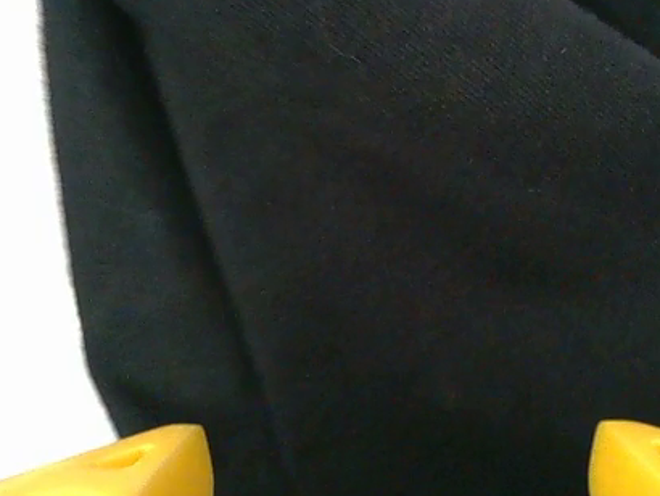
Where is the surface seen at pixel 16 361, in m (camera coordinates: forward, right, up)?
(0.198, -0.093, -0.034)

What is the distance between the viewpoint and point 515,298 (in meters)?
0.108

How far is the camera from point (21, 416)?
19.5cm

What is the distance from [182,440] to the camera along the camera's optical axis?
0.088 metres

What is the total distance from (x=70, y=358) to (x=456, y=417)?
13.1 cm

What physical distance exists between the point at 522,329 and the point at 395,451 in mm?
30

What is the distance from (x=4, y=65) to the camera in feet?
0.707

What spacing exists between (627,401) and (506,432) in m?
0.022

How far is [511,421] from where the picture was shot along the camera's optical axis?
109 mm

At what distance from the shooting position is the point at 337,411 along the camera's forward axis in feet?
0.355

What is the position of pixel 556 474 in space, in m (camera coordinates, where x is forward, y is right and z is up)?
(0.110, 0.040, -0.040)

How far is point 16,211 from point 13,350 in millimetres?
43

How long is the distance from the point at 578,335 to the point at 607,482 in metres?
0.029

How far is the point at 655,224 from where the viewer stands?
10.5 cm

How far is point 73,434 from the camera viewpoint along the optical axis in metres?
0.192

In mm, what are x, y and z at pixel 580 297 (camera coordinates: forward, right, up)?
(108, 44, -9)

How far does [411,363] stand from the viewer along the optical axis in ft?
0.353
